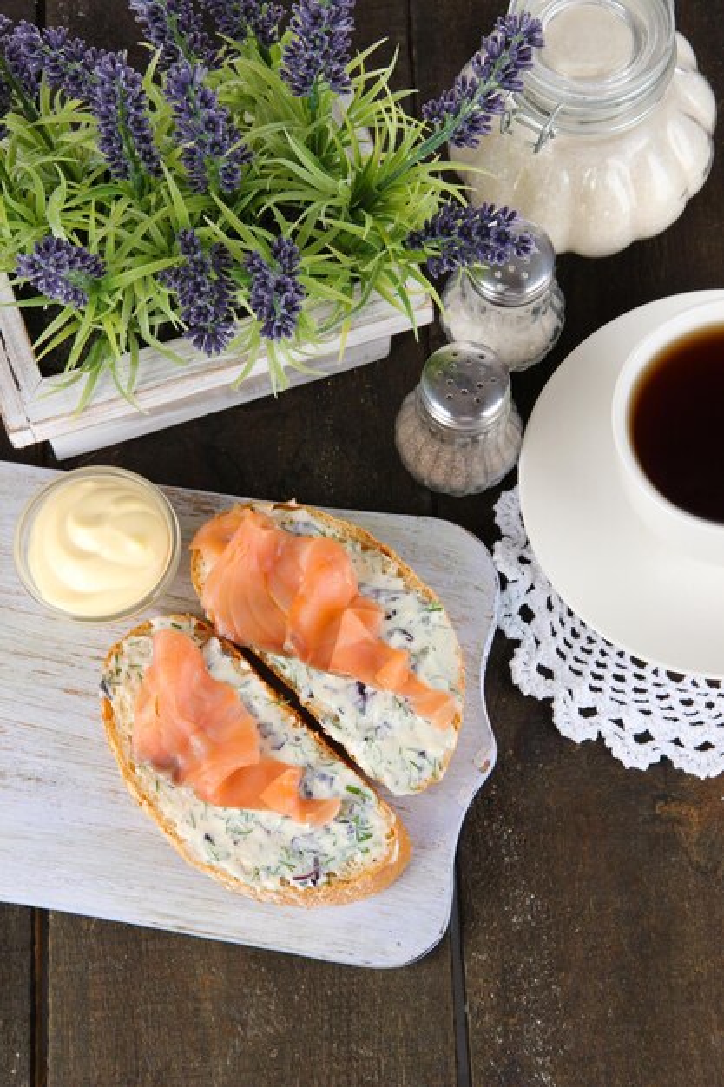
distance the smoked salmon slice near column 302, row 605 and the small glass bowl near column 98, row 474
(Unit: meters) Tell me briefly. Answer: My estimate is 0.096 m.
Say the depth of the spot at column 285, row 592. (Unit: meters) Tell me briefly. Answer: Roughly 0.764 m from the viewpoint.
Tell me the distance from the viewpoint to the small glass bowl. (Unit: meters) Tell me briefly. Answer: That's 0.786 m.
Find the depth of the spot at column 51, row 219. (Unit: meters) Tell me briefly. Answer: That's 0.671 m.
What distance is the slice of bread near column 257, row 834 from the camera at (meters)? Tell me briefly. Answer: Depth: 0.761 m.
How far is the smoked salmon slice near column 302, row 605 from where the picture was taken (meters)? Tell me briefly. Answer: I'd estimate 0.759 m.
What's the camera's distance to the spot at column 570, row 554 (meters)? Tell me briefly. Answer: Depth: 0.770 m.
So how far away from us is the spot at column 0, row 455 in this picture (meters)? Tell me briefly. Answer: 0.813 m, roughly.
